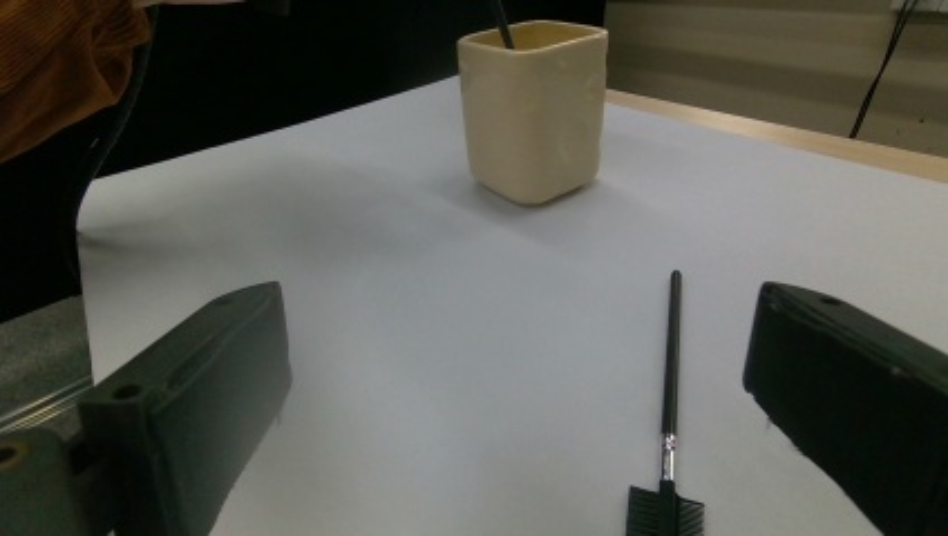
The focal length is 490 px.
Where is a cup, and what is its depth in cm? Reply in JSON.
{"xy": [535, 83], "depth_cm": 29.9}
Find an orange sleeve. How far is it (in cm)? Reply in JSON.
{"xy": [77, 36], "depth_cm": 28.2}
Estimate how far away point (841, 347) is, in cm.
7.1
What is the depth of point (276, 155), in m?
0.491
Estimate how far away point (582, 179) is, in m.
0.361
